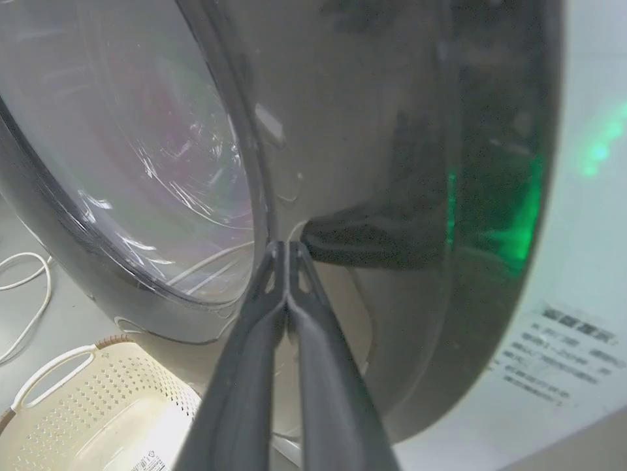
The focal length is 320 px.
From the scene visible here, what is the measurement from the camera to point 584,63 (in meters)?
0.070

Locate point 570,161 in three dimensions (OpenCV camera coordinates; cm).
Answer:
(6.2, -1.8, 8.2)

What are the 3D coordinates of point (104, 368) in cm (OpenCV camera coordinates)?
(-30.9, 19.8, 44.1)

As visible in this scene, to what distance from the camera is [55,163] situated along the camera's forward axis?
0.290 m

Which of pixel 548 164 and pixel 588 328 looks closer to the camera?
pixel 548 164

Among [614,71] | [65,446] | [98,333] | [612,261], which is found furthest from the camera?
[98,333]

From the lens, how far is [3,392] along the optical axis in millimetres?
493

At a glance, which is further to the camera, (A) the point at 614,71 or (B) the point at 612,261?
(B) the point at 612,261

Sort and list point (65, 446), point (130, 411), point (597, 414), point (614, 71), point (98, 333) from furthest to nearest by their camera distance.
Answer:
point (98, 333)
point (130, 411)
point (65, 446)
point (597, 414)
point (614, 71)

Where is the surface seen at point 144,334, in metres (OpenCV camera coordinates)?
(-0.158, 0.093, 0.283)

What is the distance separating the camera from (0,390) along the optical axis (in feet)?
1.622

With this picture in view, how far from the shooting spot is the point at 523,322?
115 mm

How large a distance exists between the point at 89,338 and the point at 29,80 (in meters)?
0.516

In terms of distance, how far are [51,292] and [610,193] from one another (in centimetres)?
87.4

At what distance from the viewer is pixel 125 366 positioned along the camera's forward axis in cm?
46.2

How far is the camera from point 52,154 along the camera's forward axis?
0.935 feet

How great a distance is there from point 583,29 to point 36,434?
0.610 metres

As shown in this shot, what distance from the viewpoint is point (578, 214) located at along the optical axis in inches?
3.46

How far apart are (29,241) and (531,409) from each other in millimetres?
1040

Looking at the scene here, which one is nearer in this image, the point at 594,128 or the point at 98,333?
the point at 594,128

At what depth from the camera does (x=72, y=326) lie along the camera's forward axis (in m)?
0.596

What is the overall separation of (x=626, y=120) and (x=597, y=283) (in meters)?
0.046

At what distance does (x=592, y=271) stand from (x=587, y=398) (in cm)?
5.8
